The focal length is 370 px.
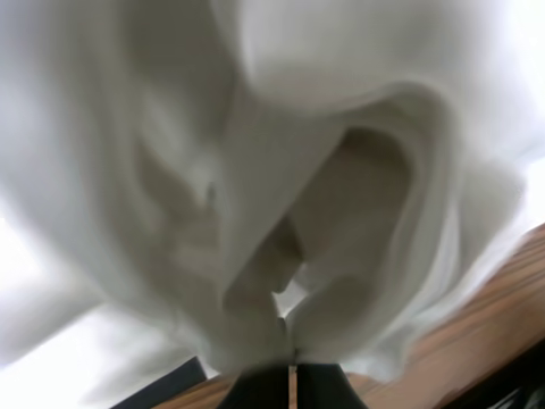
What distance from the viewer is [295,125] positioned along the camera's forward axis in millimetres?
113

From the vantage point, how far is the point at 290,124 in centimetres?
11.2

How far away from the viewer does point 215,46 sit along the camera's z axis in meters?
0.091

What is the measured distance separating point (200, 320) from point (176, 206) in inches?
1.50

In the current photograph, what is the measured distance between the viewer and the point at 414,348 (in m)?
0.210

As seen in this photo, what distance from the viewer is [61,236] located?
0.092 meters

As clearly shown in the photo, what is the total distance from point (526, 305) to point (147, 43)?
31.6 centimetres

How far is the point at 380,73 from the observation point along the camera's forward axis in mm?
122

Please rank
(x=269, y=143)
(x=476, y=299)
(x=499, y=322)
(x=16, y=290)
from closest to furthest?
(x=16, y=290) → (x=269, y=143) → (x=476, y=299) → (x=499, y=322)

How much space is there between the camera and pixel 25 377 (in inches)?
3.80

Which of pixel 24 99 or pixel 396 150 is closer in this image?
pixel 24 99

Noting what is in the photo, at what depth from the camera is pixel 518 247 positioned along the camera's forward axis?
0.218 m

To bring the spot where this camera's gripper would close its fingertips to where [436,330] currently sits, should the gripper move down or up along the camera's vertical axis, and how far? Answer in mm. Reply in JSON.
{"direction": "down", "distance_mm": 41}

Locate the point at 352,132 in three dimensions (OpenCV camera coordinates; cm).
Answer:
(2.7, -2.4, 12.4)

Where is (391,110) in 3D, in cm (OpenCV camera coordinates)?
(4.2, -3.3, 12.9)

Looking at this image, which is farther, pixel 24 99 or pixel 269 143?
pixel 269 143

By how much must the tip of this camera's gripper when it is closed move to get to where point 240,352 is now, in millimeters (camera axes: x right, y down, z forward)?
(-16, 15, 26)

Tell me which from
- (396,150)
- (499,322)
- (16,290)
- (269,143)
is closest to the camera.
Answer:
(16,290)

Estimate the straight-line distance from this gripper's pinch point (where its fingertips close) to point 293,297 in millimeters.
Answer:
39

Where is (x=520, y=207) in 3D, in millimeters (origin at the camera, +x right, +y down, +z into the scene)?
(138, 2, 195)

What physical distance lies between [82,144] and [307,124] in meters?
0.062

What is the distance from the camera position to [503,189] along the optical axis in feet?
0.596

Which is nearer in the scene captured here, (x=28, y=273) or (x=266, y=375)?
(x=266, y=375)

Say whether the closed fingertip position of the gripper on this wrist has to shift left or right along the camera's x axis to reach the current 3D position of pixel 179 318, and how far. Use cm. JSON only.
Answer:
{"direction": "left", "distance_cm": 3.3}

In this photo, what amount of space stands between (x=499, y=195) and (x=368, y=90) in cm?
10.9

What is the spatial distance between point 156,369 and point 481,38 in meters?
0.162

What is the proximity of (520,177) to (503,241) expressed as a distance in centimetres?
3.8
